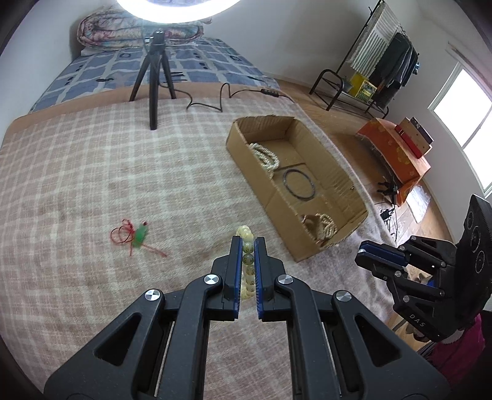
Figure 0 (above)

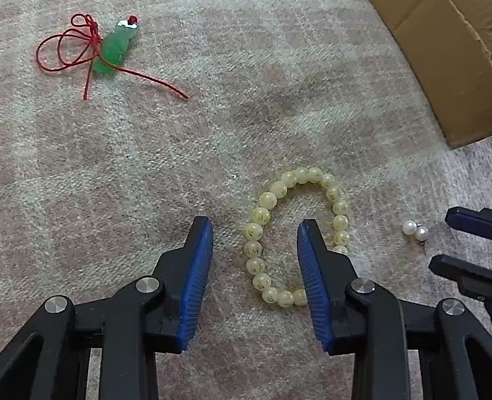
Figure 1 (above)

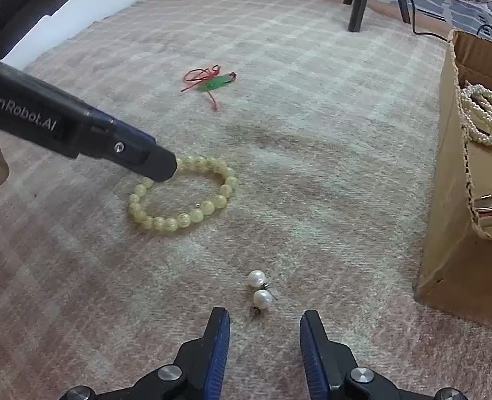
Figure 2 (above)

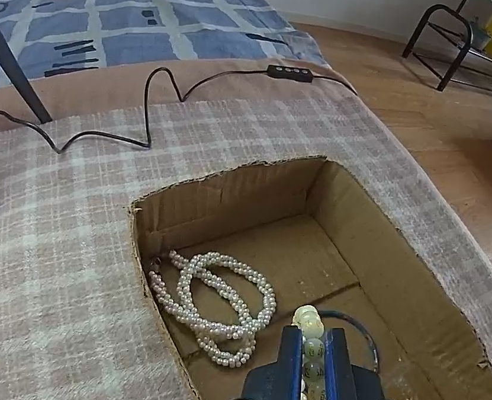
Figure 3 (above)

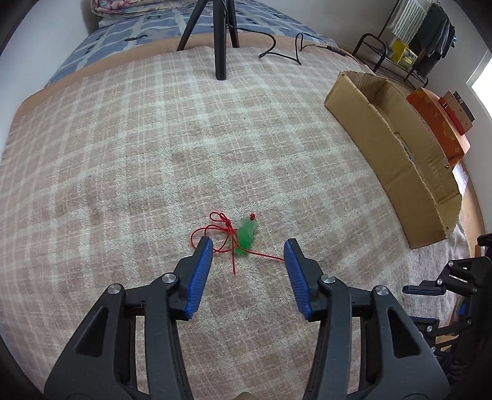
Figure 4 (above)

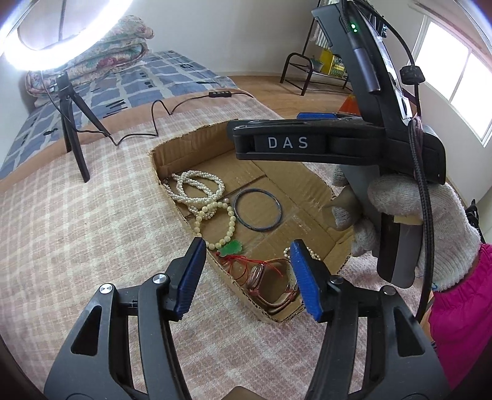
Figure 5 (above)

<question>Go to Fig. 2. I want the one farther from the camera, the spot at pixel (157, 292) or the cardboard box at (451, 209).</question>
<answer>spot at pixel (157, 292)</answer>
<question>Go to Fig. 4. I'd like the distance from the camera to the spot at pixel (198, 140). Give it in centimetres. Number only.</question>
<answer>18.2</answer>
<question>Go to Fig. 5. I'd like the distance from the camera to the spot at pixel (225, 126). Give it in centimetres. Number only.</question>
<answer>29.6</answer>
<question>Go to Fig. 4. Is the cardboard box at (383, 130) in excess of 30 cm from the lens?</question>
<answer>Nope.</answer>
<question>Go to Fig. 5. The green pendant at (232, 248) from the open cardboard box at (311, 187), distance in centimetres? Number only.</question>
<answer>13.8</answer>
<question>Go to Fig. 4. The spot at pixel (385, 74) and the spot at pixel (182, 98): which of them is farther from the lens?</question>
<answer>spot at pixel (385, 74)</answer>
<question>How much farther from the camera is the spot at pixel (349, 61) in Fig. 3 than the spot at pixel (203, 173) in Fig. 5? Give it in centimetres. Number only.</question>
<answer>118.7</answer>
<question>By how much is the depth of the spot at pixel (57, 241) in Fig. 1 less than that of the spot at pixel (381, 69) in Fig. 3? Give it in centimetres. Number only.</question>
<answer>140.1</answer>
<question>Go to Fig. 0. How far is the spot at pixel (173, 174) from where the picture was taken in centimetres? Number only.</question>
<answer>28.7</answer>
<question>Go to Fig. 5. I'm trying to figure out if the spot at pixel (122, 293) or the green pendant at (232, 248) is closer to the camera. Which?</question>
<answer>spot at pixel (122, 293)</answer>
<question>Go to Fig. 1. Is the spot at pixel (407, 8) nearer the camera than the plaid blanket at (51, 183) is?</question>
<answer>Nope.</answer>
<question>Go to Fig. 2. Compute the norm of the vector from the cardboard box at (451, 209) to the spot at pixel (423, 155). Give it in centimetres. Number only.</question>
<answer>9.3</answer>
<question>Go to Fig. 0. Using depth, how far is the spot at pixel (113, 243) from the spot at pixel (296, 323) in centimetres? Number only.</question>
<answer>23.7</answer>
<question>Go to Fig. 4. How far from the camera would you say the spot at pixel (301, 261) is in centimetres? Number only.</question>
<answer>9.0</answer>
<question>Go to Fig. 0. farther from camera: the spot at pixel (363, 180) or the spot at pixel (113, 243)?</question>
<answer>spot at pixel (363, 180)</answer>
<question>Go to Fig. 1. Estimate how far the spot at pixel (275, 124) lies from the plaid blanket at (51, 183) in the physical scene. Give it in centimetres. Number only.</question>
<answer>10.8</answer>
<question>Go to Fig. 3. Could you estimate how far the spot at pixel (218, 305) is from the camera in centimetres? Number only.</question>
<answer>24.5</answer>
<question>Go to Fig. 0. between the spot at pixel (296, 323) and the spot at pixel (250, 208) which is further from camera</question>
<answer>spot at pixel (250, 208)</answer>
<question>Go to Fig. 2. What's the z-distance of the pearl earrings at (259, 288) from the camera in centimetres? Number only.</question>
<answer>14.0</answer>
